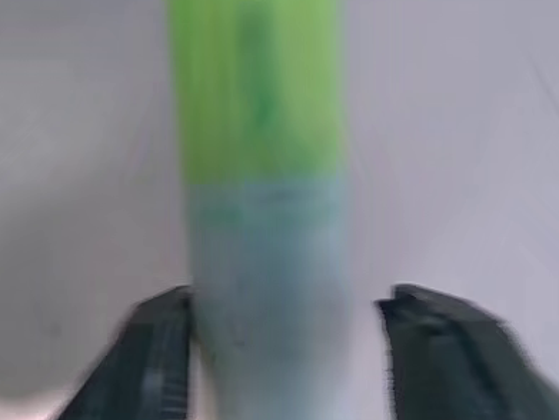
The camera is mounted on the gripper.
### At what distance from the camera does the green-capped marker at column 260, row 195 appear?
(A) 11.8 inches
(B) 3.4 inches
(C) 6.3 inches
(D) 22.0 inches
B

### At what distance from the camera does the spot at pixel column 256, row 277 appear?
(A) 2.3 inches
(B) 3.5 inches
B

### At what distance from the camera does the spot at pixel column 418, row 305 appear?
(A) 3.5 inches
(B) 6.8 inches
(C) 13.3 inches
A

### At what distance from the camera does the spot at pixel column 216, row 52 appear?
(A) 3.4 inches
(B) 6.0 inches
A

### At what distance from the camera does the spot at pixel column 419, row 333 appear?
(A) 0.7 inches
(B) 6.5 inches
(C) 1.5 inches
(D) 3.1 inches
D

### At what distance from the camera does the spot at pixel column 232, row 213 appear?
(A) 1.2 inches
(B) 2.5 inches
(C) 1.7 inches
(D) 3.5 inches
D

